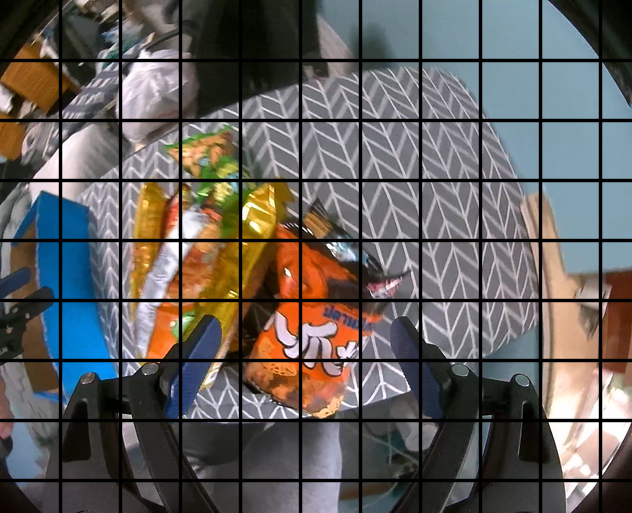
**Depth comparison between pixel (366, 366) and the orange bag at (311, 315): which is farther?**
Pixel (366, 366)

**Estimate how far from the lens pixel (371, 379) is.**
22.1 cm

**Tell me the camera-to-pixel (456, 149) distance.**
23.4 cm

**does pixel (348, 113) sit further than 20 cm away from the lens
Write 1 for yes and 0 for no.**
1

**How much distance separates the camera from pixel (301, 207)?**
24.9 cm

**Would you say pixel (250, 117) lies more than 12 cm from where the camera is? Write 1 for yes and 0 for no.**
1

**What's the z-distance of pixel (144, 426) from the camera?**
4.1 cm

